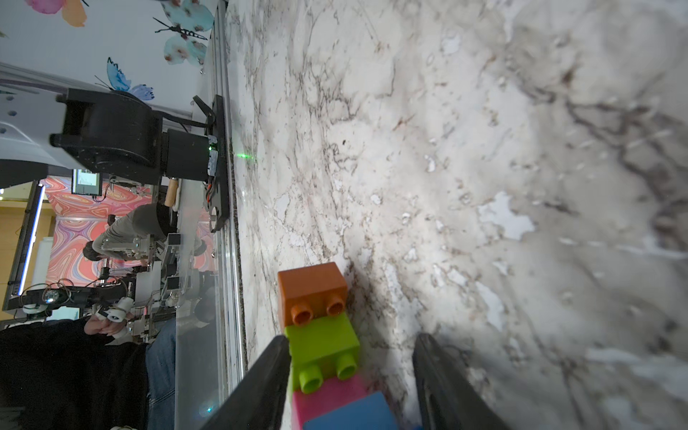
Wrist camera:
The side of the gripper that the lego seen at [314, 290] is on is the left.
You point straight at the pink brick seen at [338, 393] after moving 0 cm to the left and 2 cm down.
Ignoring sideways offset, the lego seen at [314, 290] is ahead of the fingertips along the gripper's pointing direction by 2 cm.
